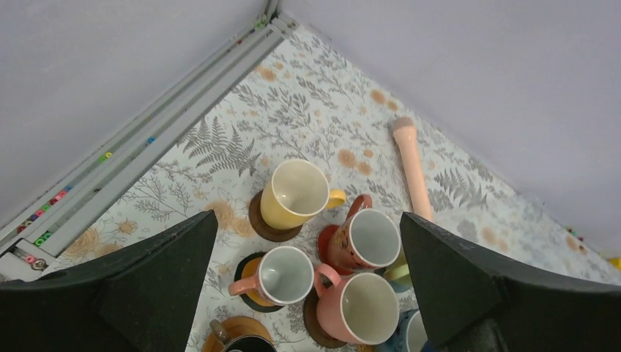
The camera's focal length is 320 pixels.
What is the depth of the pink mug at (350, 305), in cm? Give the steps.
Physical size ~ 10.4 cm
Opposite edges: (318, 300), (398, 314)
Size in pixels = sqrt((398 - 318)**2 + (314 - 300)**2) = 81 px
Distance from the camera = focal length * physical size / size in pixels = 320 * 10.4 / 81 = 41.1 cm
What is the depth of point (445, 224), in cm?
63.7
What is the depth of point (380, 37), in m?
0.668
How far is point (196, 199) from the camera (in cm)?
46.0
